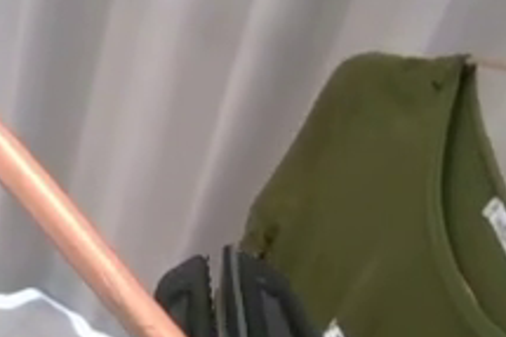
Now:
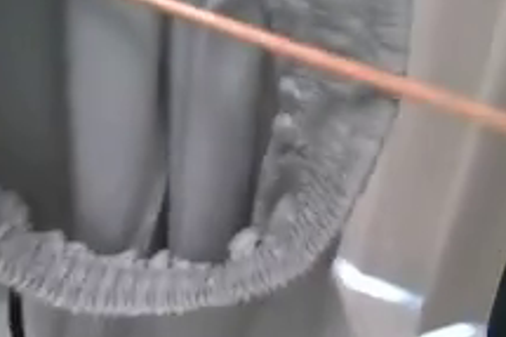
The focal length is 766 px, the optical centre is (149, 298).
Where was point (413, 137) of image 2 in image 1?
[138, 208]
